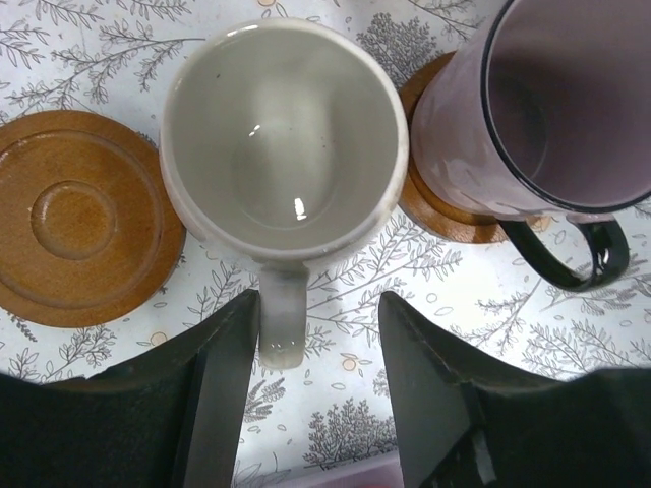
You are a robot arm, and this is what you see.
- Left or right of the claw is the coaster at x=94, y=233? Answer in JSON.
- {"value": "left"}
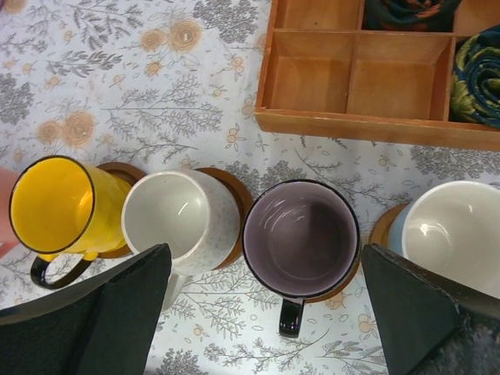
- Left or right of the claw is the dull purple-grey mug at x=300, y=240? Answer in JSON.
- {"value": "right"}
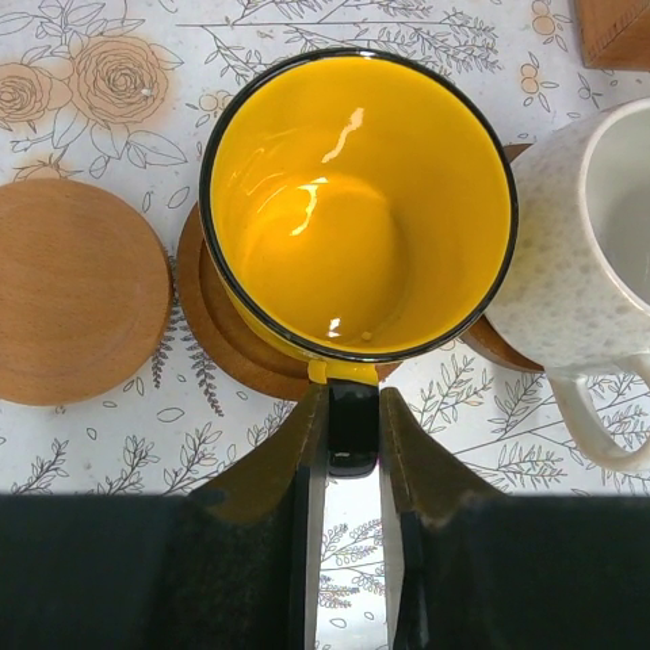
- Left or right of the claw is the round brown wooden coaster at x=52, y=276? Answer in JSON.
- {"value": "left"}
